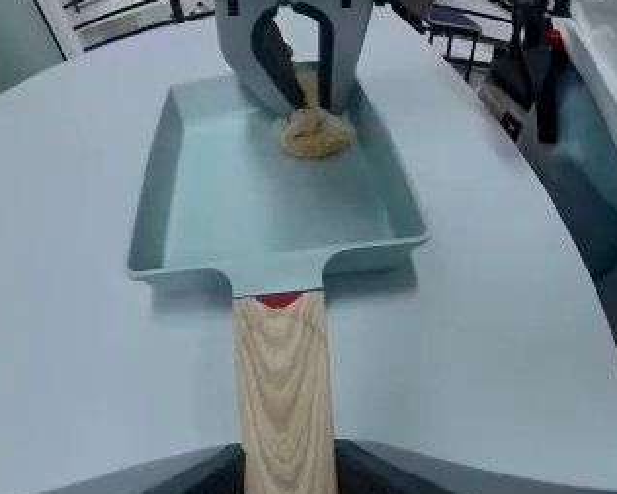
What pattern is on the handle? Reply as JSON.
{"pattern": "wavy wood grain"}
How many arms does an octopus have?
An octopus has eight arms.
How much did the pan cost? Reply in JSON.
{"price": null, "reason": "can't tell from the photo"}
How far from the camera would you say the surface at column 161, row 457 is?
112mm
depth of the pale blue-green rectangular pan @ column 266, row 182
212mm
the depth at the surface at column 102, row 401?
126mm
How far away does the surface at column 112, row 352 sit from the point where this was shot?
143mm
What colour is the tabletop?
The tabletop is white.
